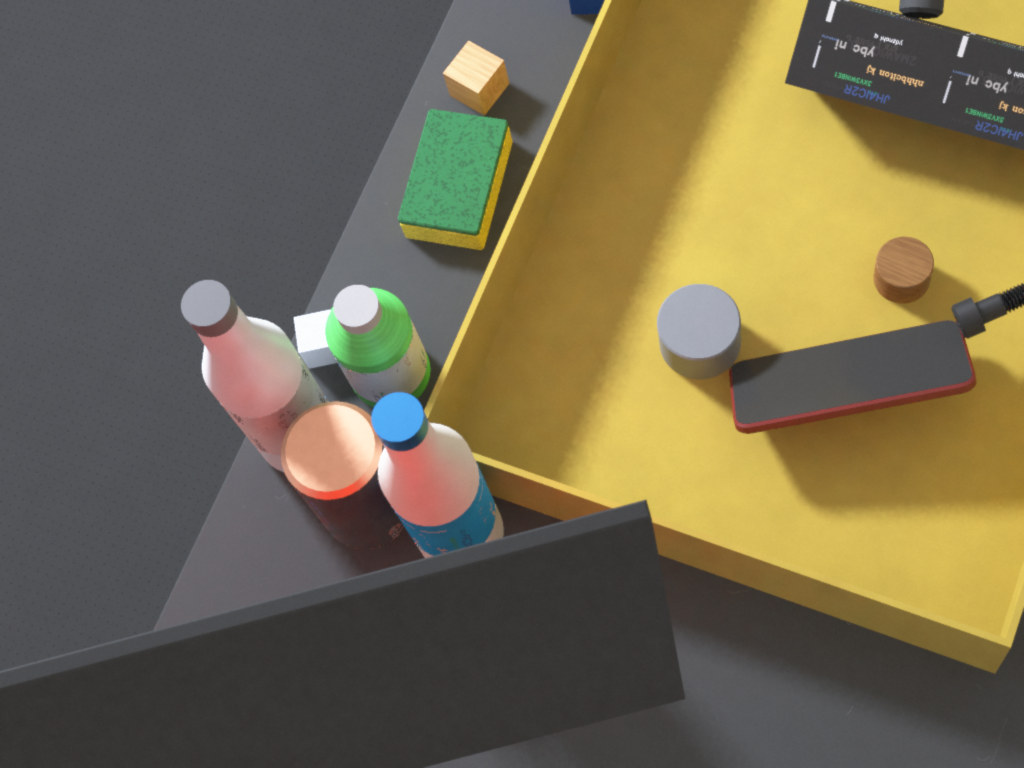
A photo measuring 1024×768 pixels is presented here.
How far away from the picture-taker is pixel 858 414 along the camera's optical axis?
1200 mm

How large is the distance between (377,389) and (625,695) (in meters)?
0.34

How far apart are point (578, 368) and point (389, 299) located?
15.0 cm

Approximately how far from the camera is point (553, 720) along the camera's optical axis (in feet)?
3.21

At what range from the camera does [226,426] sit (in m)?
2.19

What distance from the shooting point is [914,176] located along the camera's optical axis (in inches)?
49.57

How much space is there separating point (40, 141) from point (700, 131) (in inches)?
52.67

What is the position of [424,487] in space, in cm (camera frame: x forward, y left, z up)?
(105.0, 5.2, -6.2)

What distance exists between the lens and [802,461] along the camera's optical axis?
1.19 m

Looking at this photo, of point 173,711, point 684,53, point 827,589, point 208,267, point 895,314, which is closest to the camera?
point 173,711

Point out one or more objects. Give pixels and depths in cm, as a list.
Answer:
- phone (850, 377): 116.8 cm

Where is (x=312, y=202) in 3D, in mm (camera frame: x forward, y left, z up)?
(2285, 260, 237)

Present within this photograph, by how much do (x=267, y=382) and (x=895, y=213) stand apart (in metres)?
0.47

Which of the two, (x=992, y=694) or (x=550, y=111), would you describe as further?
(x=550, y=111)

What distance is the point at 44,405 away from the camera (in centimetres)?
222.8

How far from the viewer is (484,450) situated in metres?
1.23

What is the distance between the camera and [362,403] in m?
1.25

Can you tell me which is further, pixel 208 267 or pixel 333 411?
pixel 208 267
